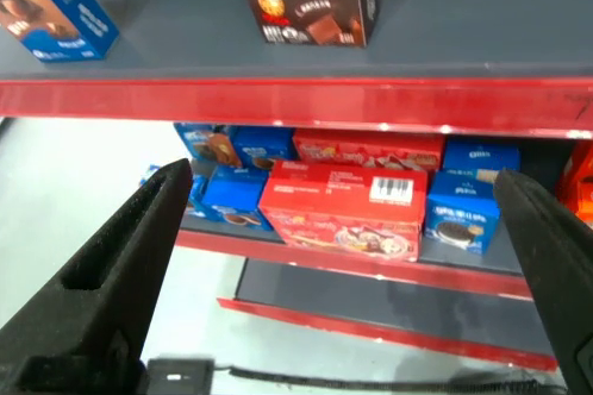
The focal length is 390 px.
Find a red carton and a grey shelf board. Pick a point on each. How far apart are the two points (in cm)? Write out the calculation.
Red carton: pixel (344, 209), depth ~ 55.4 cm
Grey shelf board: pixel (469, 27), depth ~ 28.5 cm
Gap in the image plane ~ 15.8 cm
Depth gap = 55.4 - 28.5 = 26.9 cm
Straight-line distance = sqrt(gap in the image plane**2 + depth gap**2) = sqrt(15.8**2 + 26.9**2) = 31.2 cm
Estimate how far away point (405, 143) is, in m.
0.580
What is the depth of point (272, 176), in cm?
61.1
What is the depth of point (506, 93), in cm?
26.5
